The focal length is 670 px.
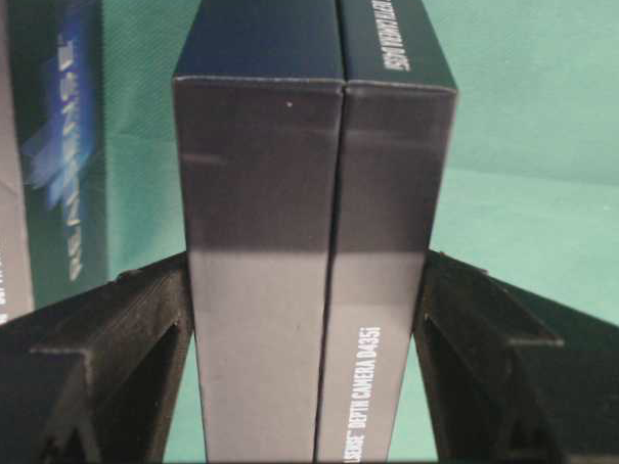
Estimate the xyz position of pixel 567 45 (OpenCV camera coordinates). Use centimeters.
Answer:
(9.7, -7.0, 25.2)

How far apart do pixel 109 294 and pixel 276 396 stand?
0.054 meters

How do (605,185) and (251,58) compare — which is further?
(605,185)

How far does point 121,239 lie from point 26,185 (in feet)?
0.338

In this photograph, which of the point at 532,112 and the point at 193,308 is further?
the point at 532,112

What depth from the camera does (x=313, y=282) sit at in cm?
14.0

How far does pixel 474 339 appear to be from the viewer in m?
0.112

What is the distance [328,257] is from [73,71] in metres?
0.121

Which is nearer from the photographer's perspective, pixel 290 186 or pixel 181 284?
pixel 290 186

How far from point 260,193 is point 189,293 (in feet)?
0.110

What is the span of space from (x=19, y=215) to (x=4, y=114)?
0.028 m

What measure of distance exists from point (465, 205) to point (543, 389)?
0.199 meters

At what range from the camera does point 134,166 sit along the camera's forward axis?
268 millimetres

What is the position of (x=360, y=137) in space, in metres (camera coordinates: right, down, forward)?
(0.009, -0.017, 0.119)

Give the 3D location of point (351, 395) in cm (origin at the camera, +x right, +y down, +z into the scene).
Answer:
(1.0, 3.9, 15.6)

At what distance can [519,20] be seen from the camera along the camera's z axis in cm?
24.9

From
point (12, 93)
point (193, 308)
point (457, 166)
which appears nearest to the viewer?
point (193, 308)

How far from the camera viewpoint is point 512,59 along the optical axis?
0.254m

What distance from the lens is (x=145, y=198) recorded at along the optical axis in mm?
274

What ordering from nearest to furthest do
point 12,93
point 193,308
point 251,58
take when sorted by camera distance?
1. point 251,58
2. point 193,308
3. point 12,93

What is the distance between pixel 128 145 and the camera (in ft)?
0.867

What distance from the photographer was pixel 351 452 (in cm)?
16.5

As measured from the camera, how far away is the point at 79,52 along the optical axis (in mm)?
215
